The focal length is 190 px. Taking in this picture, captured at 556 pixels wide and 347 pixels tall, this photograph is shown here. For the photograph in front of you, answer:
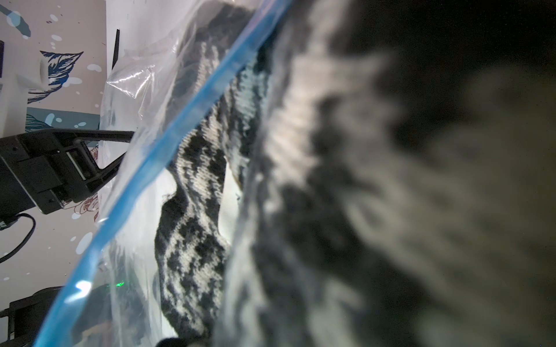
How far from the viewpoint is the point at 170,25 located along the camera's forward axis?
219 millimetres

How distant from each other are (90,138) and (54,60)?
0.49 m

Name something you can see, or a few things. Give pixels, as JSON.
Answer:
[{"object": "strip", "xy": [192, 120]}]

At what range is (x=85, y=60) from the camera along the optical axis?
0.51 meters

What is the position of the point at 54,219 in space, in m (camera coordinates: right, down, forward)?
(-0.613, 0.121, 0.532)

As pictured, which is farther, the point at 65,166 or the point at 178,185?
the point at 65,166

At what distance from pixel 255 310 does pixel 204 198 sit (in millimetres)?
63

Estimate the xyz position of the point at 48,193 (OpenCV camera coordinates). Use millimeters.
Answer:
(-202, 18, 171)

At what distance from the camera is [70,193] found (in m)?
0.18

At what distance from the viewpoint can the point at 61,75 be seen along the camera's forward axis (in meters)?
0.48

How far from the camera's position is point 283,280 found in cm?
6.2

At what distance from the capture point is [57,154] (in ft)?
0.58

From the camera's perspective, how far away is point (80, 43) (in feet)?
1.61

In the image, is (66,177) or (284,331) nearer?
(284,331)

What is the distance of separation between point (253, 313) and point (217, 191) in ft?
0.19

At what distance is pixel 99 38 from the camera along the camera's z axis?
0.51m

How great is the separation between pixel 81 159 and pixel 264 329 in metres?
0.23

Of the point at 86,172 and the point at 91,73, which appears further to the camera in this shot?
the point at 91,73
